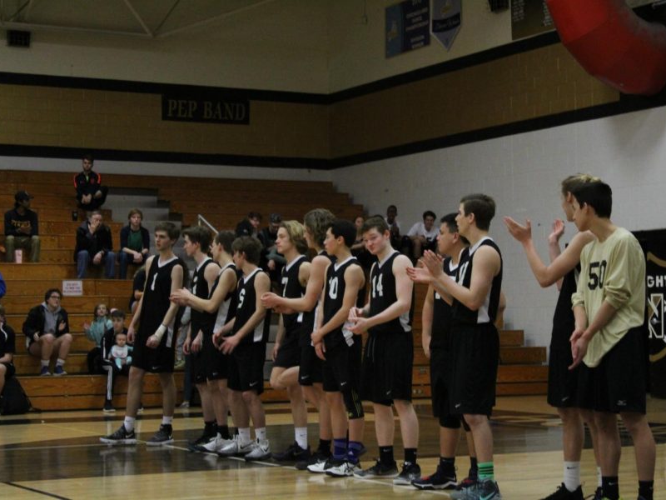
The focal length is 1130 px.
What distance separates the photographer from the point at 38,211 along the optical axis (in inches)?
802

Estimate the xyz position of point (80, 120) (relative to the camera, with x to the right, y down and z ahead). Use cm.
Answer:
(-500, -256, 2243)

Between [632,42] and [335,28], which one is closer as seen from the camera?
[632,42]

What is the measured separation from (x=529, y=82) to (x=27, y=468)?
12.4 m

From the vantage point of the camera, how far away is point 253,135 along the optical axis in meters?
24.0

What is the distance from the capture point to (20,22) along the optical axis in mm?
21690

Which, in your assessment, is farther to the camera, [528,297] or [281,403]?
[528,297]

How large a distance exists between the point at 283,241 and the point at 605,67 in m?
7.56

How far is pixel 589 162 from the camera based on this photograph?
1759 centimetres

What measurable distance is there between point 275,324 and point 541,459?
981 centimetres

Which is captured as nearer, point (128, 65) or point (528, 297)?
point (528, 297)

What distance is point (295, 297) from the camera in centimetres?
932

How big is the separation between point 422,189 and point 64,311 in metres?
8.10

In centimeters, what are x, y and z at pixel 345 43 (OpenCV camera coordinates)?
(26, -442, 2425)

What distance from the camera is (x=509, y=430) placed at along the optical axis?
11.5 metres

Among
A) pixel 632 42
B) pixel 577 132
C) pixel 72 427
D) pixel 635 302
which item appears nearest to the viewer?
pixel 635 302

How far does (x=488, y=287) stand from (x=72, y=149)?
54.7ft

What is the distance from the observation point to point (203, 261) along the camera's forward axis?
410 inches

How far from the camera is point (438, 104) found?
21235mm

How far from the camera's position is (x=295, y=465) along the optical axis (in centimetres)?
899

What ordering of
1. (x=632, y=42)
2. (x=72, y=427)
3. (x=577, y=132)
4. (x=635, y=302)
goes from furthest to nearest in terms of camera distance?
(x=577, y=132) > (x=632, y=42) > (x=72, y=427) > (x=635, y=302)

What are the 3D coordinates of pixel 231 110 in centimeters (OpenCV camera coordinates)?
(-214, -293, 2382)

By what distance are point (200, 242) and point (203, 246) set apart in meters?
0.05
